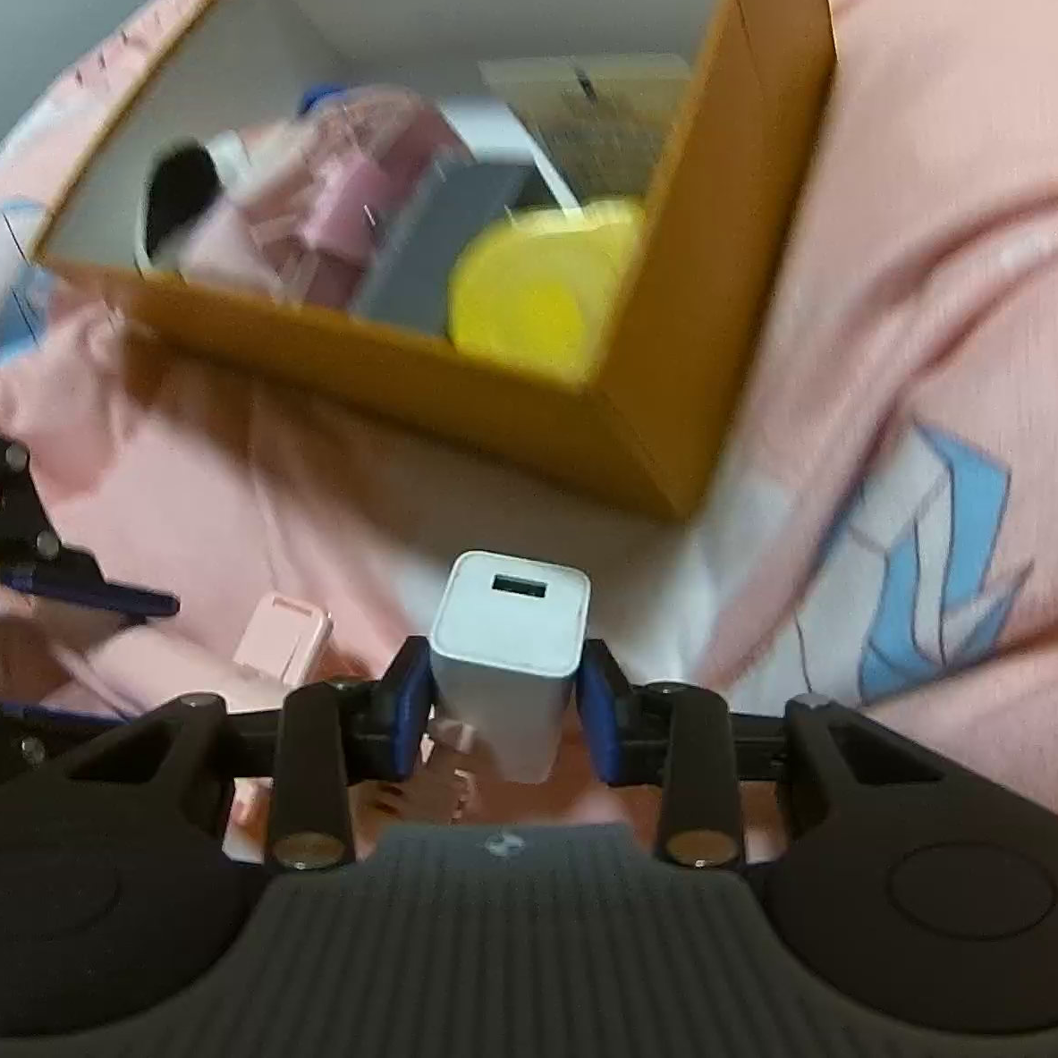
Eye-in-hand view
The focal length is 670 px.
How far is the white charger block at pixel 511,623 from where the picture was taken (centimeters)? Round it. 12 centimeters.
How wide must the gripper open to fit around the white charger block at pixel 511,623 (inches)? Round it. 1 inch.
